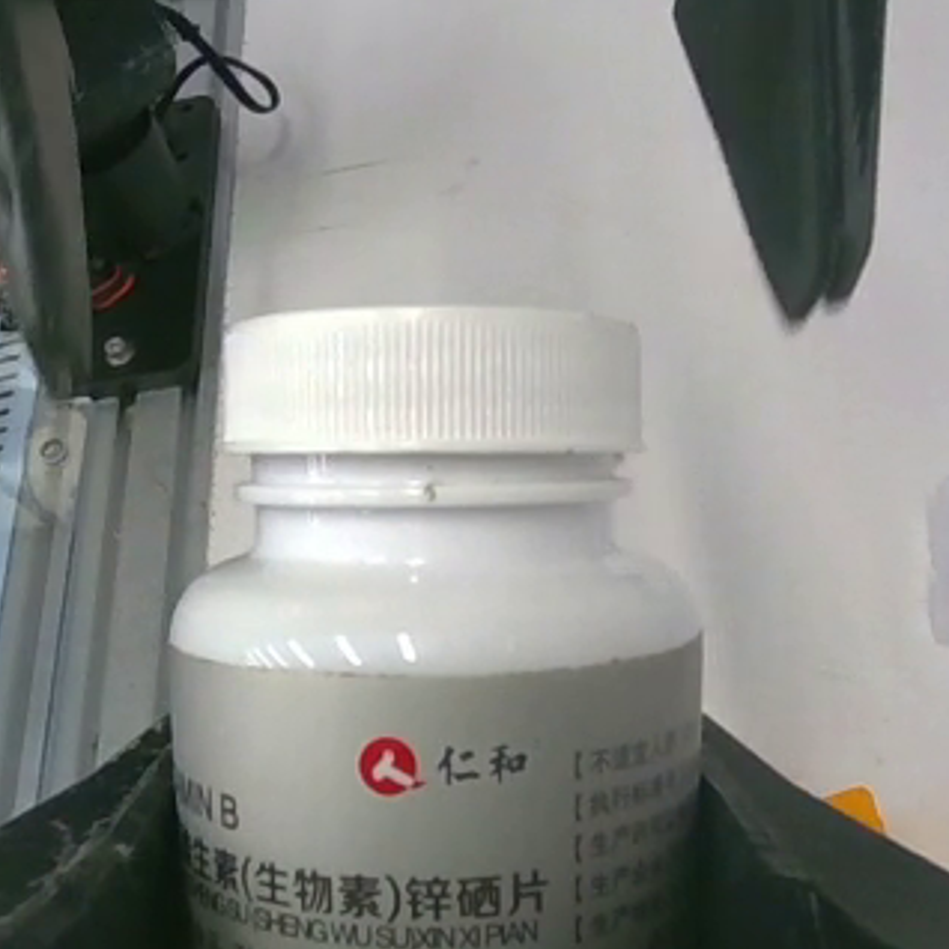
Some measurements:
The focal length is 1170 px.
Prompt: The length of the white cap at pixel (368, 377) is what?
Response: Approximately 1.5 inches.

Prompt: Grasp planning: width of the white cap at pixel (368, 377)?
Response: Approximately 0.5 inches.

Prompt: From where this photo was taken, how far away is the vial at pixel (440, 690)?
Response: Approximately 3.6 inches.

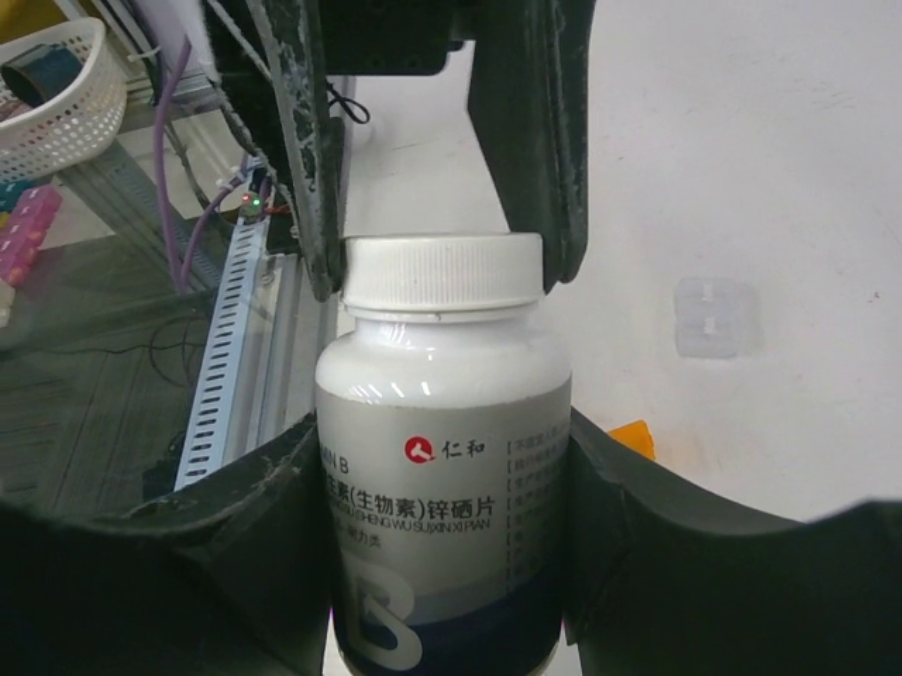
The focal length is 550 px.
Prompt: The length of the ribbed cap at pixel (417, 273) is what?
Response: Approximately 1.4 inches.

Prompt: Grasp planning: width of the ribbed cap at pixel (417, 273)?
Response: Approximately 0.5 inches.

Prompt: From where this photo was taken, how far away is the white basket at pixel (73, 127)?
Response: Approximately 26.2 inches.

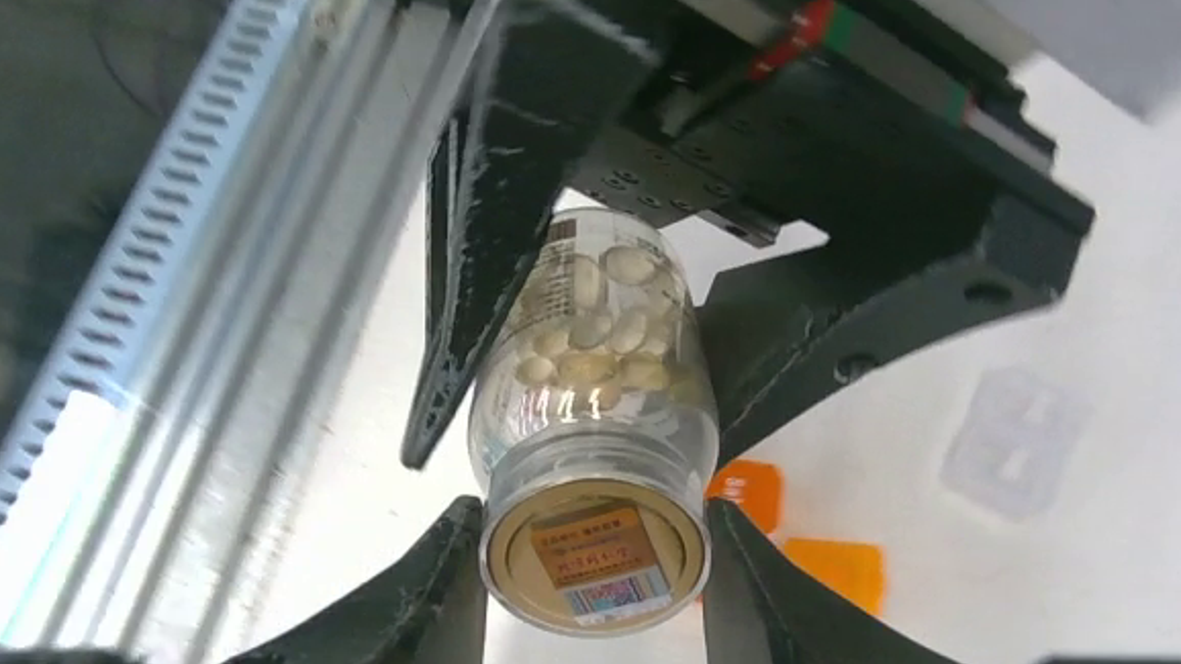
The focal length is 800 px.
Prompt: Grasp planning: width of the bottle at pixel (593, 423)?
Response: Approximately 1.9 inches.

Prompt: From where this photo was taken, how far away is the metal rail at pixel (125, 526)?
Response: Approximately 13.0 inches.

